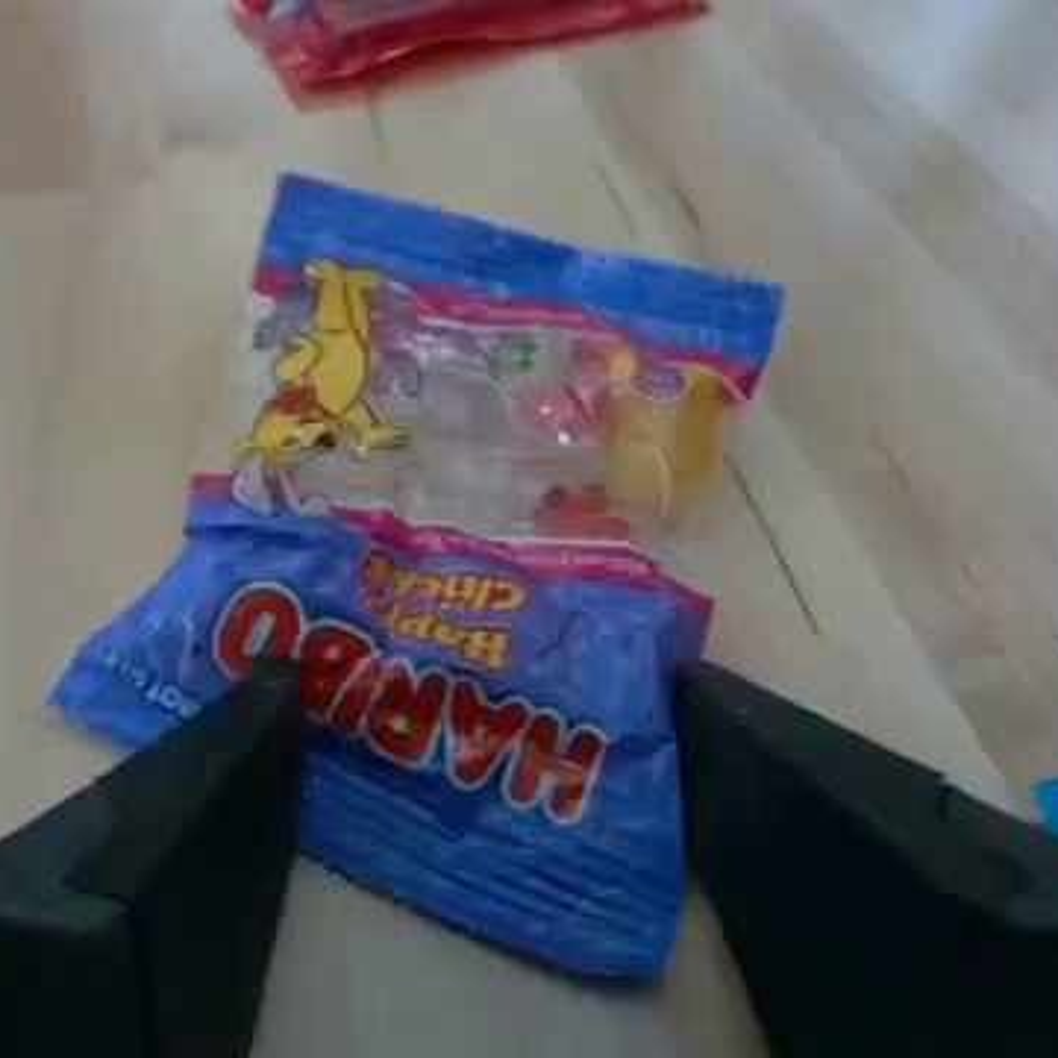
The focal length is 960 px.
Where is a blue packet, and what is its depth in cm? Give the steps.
Location: (424, 527)
Edges: (185, 515), (704, 635)
Span in pixels = sqrt((704 - 185)^2 + (635 - 515)^2) = 533 px
Actual span: about 6.4 cm
Distance = focal length * actual span / span in pixels = 960 * 6.4 / 533 = 11.5 cm
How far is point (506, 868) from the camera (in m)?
0.095
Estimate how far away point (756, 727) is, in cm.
8.7
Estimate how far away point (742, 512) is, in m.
0.129
